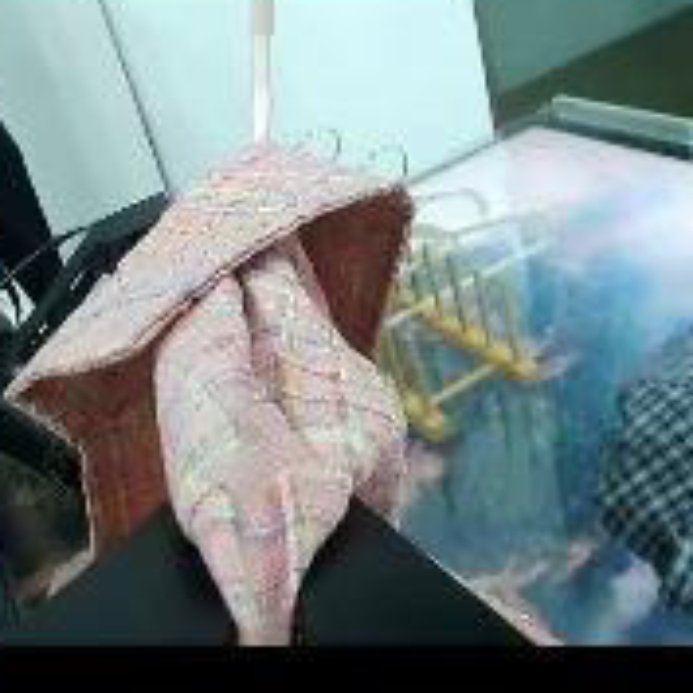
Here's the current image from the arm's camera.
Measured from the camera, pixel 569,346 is 0.850 m away.
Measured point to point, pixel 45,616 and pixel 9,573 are 0.680 m apart.
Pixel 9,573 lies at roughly 0.753 m from the camera.
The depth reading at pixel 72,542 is 0.771 m.
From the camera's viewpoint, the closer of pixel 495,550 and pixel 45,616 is pixel 45,616.
